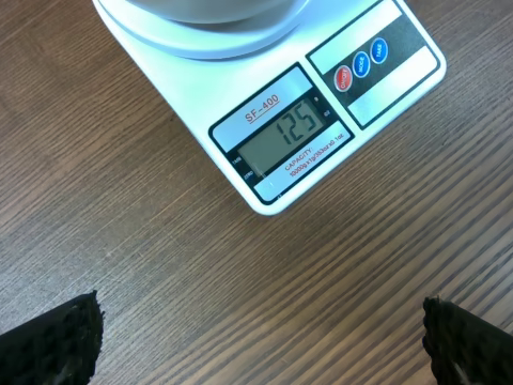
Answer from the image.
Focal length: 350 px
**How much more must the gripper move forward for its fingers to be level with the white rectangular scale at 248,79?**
13.6 centimeters

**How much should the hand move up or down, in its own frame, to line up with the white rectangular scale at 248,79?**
Up 4.3 centimeters

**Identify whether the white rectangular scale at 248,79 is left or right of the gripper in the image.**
Left

